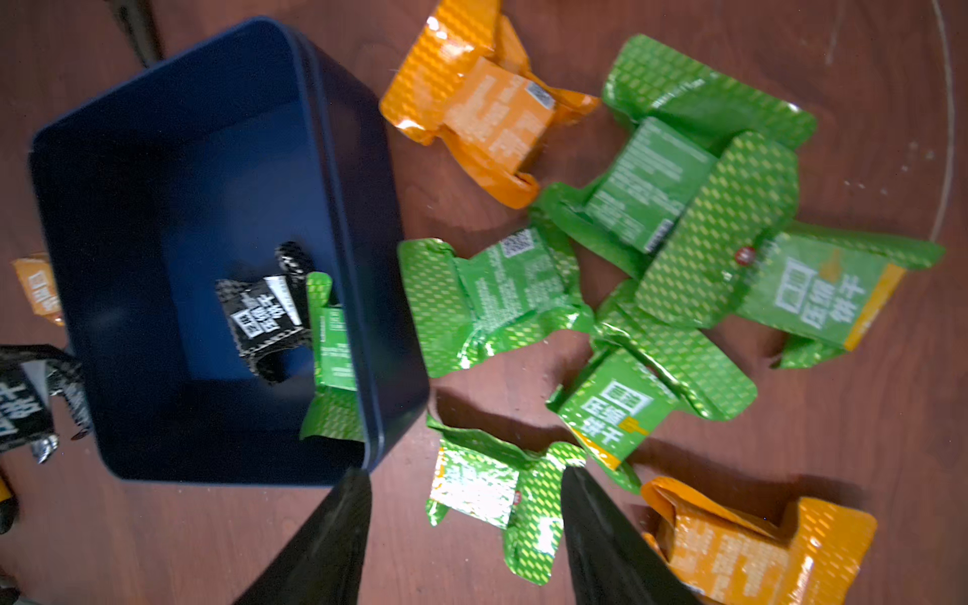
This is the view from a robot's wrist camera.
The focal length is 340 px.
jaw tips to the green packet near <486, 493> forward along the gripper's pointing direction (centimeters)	4.7
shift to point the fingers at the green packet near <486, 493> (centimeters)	right: 0.6; down: 6.7
